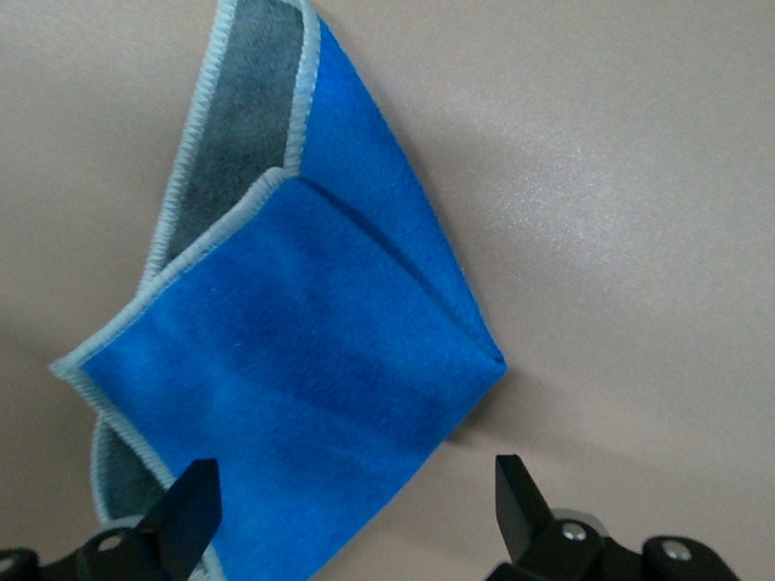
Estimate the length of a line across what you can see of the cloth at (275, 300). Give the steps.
Physical size ≈ 13.4 cm
Opposite edges: (152, 244), (482, 395)
Apparent size = √((482 − 152)² + (395 − 244)²) = 363 px
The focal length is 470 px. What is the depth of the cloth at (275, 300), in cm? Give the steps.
Depth = focal length × physical size / apparent size = 470 × 13.4 / 363 = 17.3 cm
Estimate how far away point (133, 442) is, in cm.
18.4
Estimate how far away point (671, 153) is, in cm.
15.1
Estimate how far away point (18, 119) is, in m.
0.17
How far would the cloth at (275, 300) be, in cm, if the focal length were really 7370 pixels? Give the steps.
Depth = focal length × physical size / apparent size = 7370 × 13.4 / 363 = 272.1 cm
